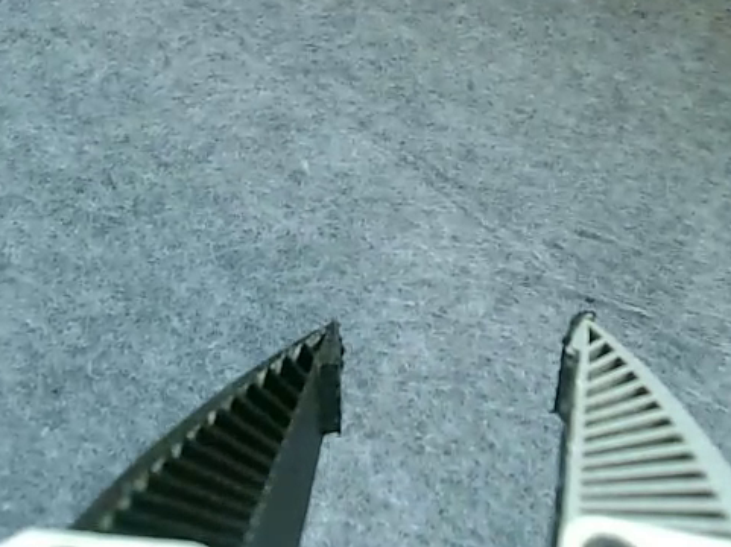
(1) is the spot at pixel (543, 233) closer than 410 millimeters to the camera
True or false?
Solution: true
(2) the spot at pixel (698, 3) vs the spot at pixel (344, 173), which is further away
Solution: spot at pixel (698, 3)
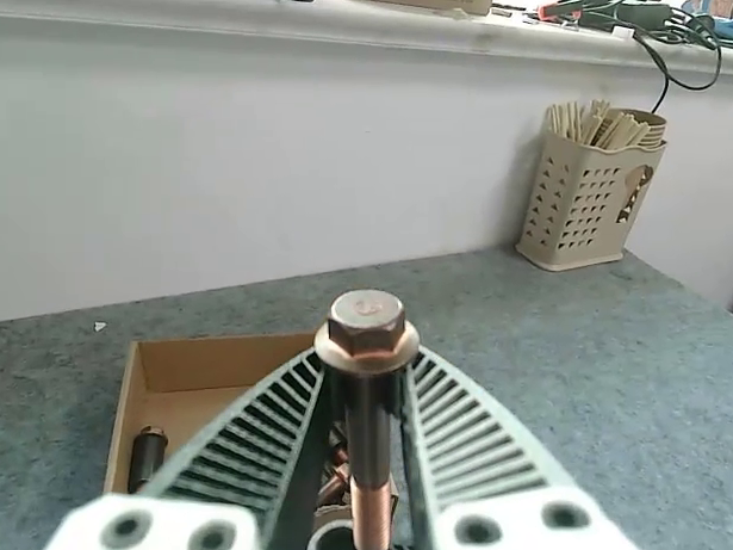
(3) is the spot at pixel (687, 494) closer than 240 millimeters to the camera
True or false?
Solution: false
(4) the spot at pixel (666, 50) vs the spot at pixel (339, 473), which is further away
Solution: spot at pixel (666, 50)
